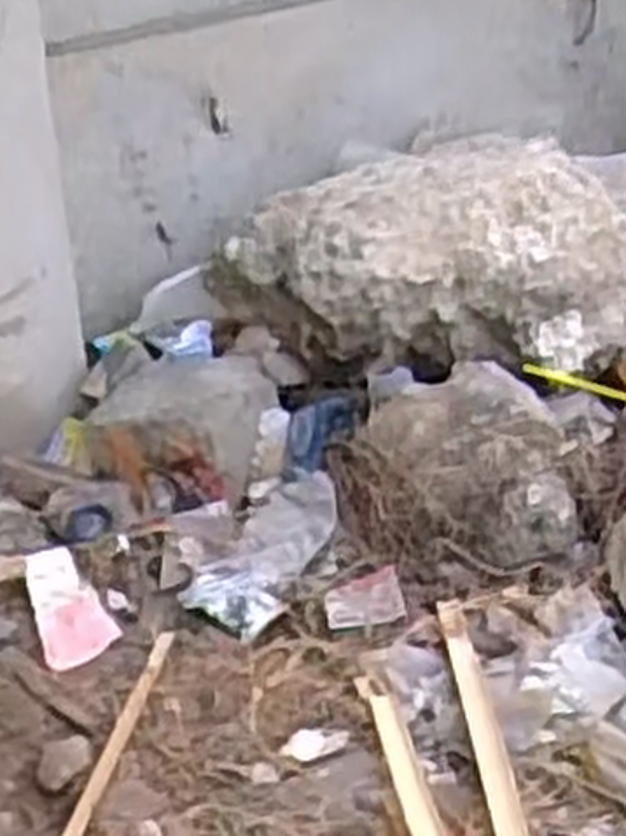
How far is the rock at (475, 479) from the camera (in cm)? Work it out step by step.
Endpoints: (340, 489), (571, 489)
Physical size ≈ 23.7 cm
Size in pixels = 571 - 340 = 231 px
Focal length ≈ 1370 px
Depth = focal length * physical size / size in pixels = 1370 * 23.7 / 231 = 140.6 cm
